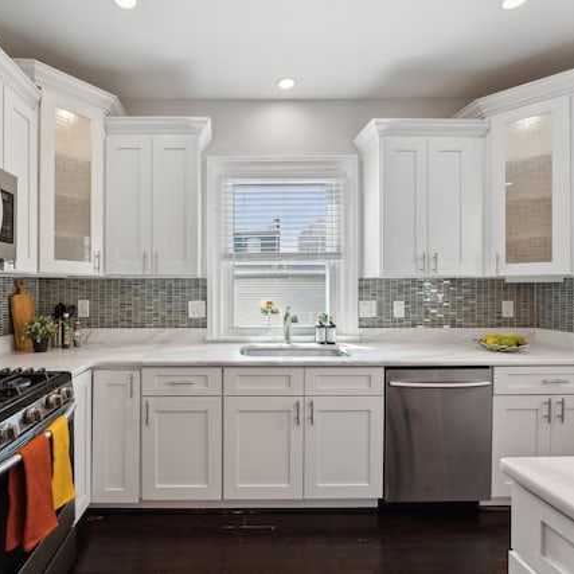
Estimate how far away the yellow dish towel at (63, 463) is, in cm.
173.5
